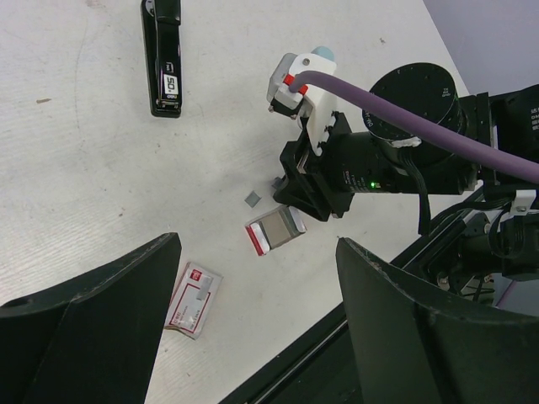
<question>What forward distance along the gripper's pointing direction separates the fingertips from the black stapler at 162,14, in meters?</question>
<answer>about 0.276 m</answer>
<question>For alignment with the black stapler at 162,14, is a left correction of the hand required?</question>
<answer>yes</answer>
